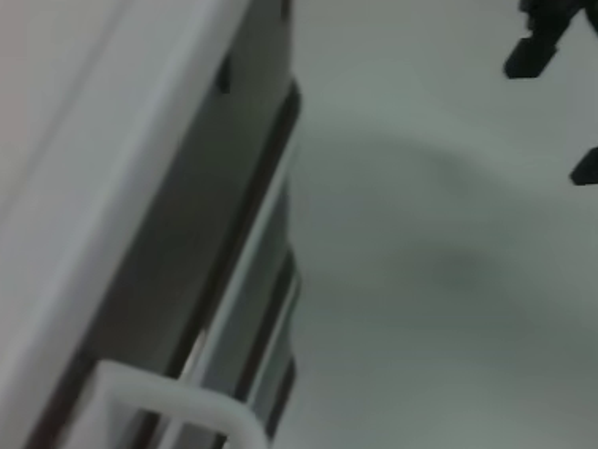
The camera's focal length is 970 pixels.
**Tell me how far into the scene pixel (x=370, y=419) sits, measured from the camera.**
15.0 in

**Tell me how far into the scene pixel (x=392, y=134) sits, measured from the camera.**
16.8 in

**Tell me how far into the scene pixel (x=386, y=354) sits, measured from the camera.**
15.4 in

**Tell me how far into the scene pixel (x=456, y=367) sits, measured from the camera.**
15.3 in

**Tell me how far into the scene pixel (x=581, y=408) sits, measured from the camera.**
15.1 in

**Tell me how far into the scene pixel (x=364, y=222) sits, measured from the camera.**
16.2 in

